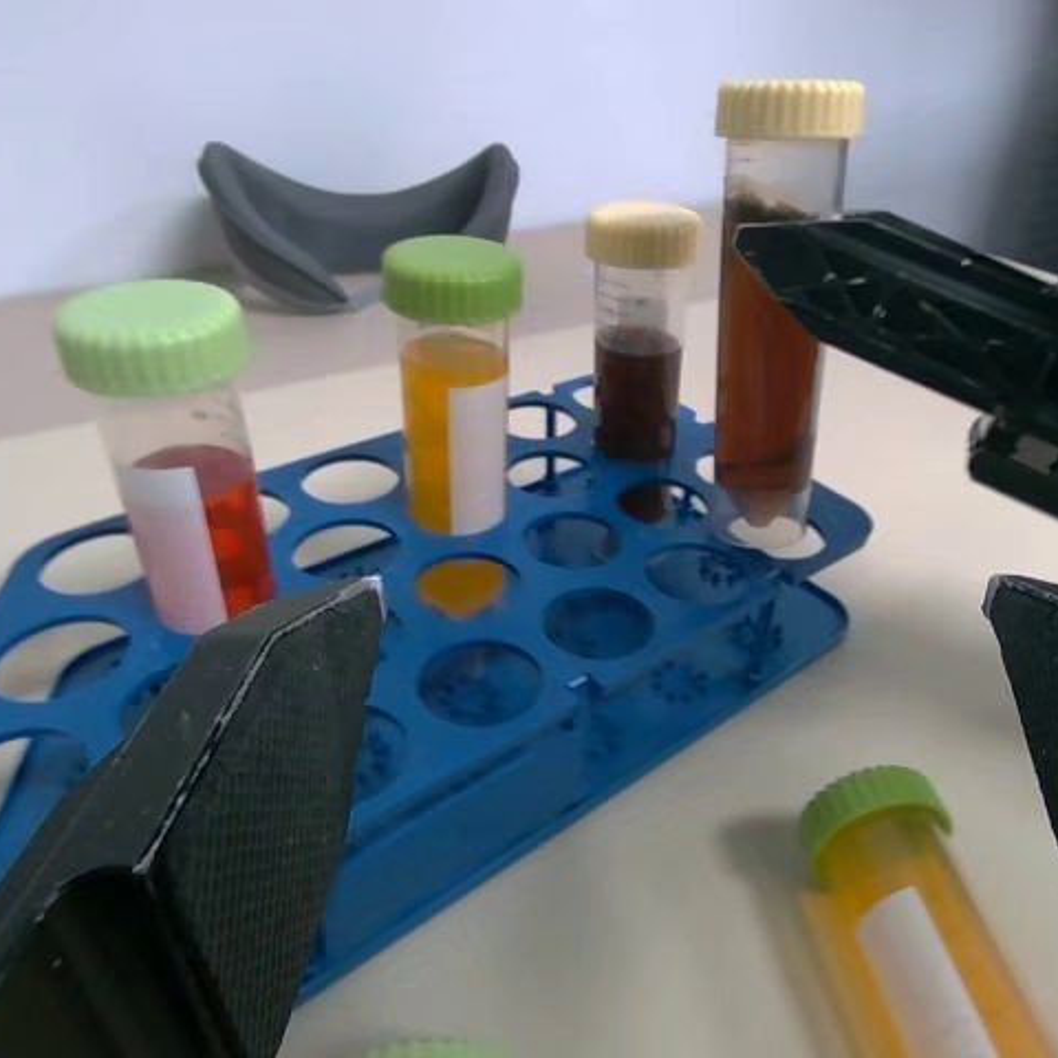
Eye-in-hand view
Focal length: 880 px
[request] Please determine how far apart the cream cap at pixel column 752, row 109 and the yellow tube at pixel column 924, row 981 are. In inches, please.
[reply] 7.3 in.
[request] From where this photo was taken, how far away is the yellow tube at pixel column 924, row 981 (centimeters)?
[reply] 16.8 cm.
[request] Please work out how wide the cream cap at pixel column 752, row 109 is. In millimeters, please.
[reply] 12 mm.
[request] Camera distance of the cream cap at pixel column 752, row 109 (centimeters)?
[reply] 19.4 cm.
